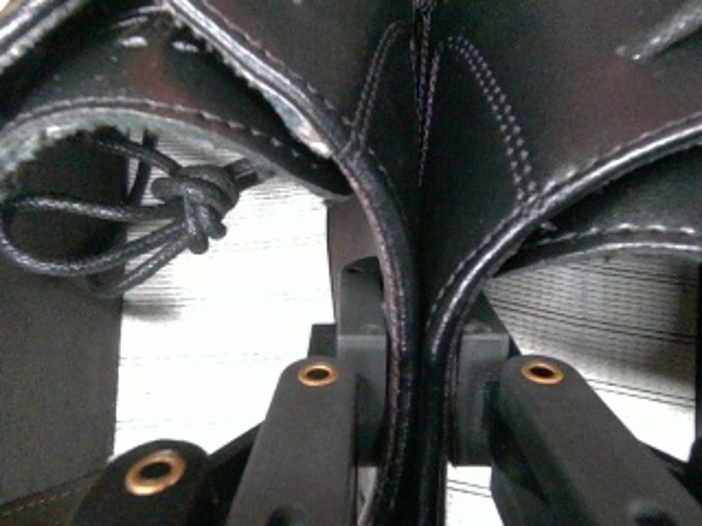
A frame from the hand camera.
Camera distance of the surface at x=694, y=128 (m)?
approximately 0.060 m

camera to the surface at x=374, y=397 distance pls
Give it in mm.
approximately 79 mm

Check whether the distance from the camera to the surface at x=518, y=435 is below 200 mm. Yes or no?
yes

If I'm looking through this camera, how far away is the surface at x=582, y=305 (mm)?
approximately 202 mm

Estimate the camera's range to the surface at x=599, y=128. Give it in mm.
approximately 65 mm

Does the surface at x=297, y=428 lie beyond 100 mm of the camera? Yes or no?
no

